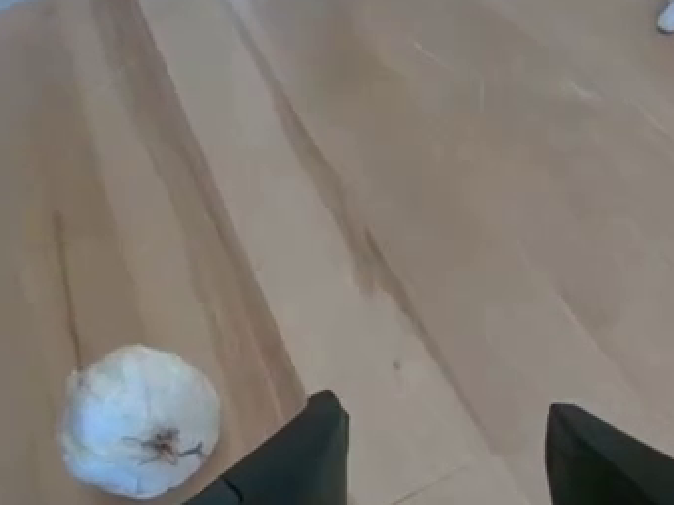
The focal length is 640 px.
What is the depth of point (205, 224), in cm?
27.0
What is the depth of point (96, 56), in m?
0.354
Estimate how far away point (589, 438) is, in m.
0.090
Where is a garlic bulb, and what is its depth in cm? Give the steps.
Location: (139, 424)
Edges: (61, 409), (220, 436)
Span in the image = sqrt((220 - 61)^2 + (436 - 409)^2) = 161 px
Real span ≈ 4.6 cm
Distance from the camera = focal length * real span / span in the image = 640 * 4.6 / 161 = 18.3 cm
